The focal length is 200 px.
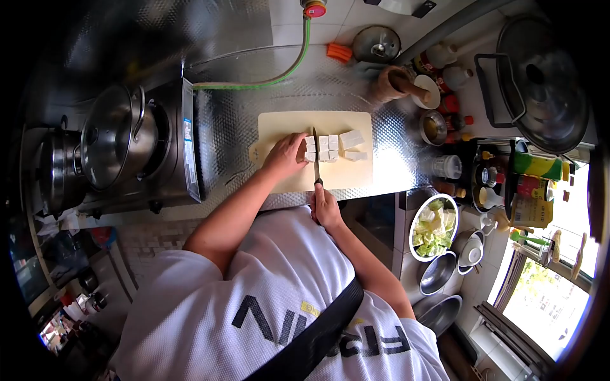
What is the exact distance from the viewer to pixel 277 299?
19.3cm

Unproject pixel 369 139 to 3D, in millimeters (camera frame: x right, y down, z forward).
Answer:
(199, -170, 573)

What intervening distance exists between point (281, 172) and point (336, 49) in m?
0.437

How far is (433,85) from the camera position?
19.93 inches

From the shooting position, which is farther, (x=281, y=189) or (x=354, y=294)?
(x=281, y=189)

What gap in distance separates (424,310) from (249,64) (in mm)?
1200

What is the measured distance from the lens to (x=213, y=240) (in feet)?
1.013

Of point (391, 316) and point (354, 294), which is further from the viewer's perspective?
point (354, 294)

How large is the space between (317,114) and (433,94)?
439 mm

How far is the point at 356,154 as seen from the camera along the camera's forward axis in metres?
0.551

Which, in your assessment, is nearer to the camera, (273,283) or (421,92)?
(273,283)

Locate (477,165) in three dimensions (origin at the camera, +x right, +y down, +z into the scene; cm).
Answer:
(64.1, -10.6, 51.0)

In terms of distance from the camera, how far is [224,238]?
0.325 meters

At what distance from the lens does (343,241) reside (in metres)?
0.429

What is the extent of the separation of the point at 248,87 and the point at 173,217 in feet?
3.818

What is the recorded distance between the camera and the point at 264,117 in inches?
20.97

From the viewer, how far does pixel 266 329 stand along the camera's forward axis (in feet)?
0.513

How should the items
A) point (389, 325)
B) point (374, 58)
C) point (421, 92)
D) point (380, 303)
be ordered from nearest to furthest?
1. point (389, 325)
2. point (380, 303)
3. point (421, 92)
4. point (374, 58)

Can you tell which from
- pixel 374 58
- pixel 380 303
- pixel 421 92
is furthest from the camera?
pixel 374 58

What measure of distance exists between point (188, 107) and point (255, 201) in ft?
1.151

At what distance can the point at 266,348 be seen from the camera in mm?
139

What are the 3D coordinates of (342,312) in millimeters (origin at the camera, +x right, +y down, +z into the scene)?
(50, 158, 225)

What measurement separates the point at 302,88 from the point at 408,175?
533 millimetres
